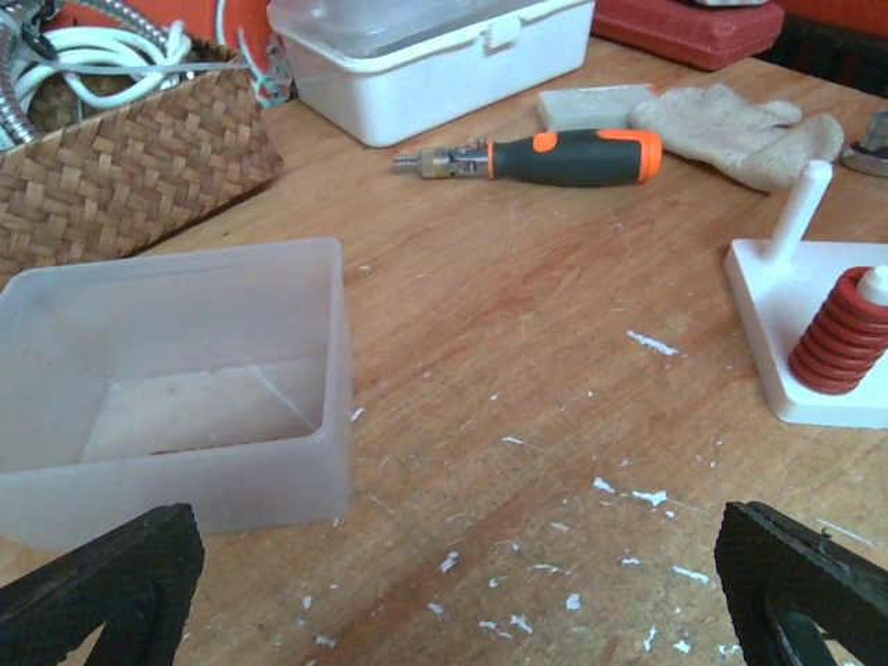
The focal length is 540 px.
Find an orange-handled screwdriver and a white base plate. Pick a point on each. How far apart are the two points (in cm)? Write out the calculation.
Orange-handled screwdriver: at (577, 158), depth ~ 36.6 cm
White base plate: at (779, 299), depth ~ 28.3 cm
Offset across the image ~ 13.4 cm
Depth offset = 36.6 - 28.3 = 8.3 cm
Total distance = sqrt(offset across the image**2 + depth offset**2) = sqrt(13.4**2 + 8.3**2) = 15.8 cm
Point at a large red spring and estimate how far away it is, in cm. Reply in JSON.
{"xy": [842, 343], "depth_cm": 22.2}
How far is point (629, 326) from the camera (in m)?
0.295
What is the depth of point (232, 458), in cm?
17.1
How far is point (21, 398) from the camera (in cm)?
22.1
